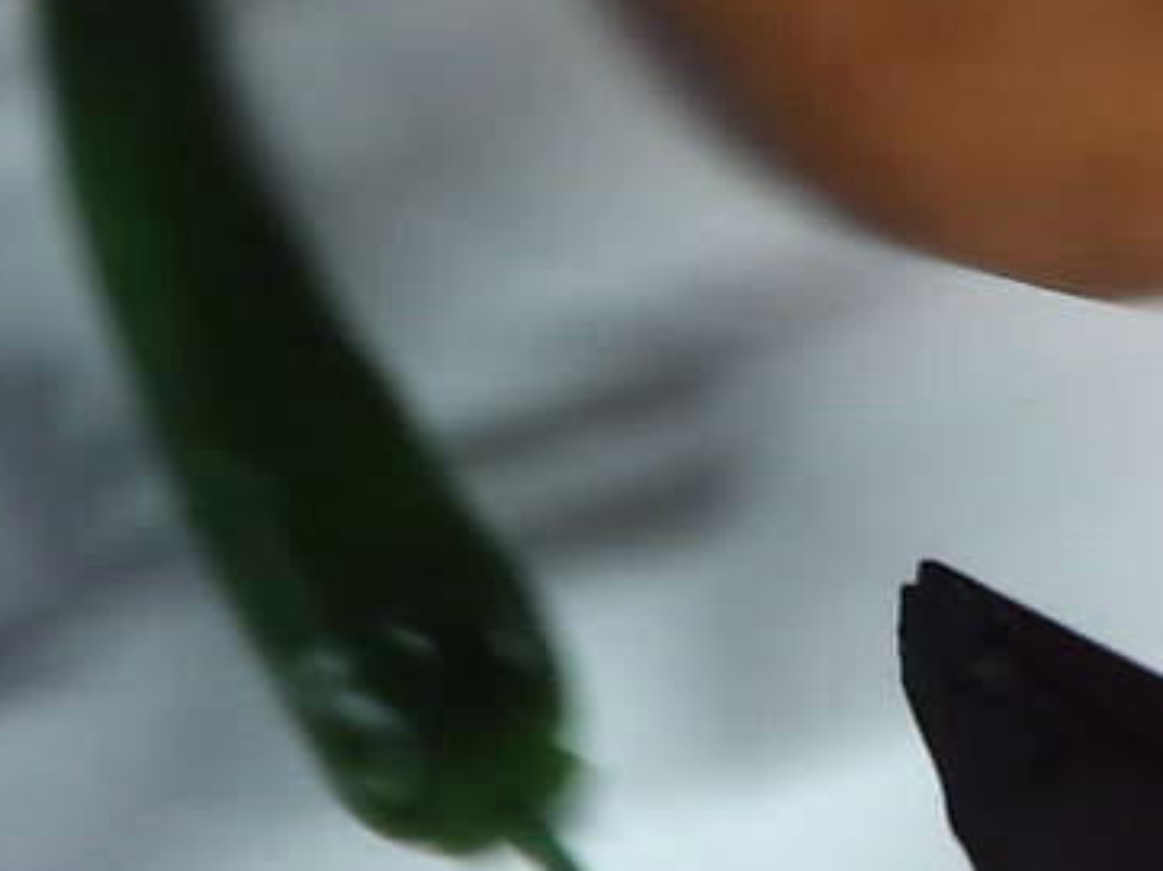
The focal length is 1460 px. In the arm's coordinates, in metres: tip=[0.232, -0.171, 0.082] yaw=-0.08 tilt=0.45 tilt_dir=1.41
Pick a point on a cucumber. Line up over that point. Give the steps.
Cucumber: pixel (284, 403)
Going straight down, the gripper lands at: (408, 596)
Error right in the image ≈ -0.014 m
Error up in the image ≈ 0.020 m
Image right, in the arm's axes = (cos(yaw), sin(yaw)) = (cos(-0.08), sin(-0.08)) = (0.997, -0.080)
Image up, in the arm's axes = (-sin(yaw), cos(yaw)) = (0.080, 0.997)
Move = error right · image right + error up · image up = -0.014 · (0.997, -0.080) + 0.020 · (0.080, 0.997) = (-0.012, 0.021) m
Goal = tip + move = (0.232, -0.171) + (-0.012, 0.021) = (0.220, -0.150) m
Distance to move = √((-0.012)² + 0.021²) = 0.024 m
Lined up before the move (within 0.02 m)? 0.024 ≥ 0.02, so no
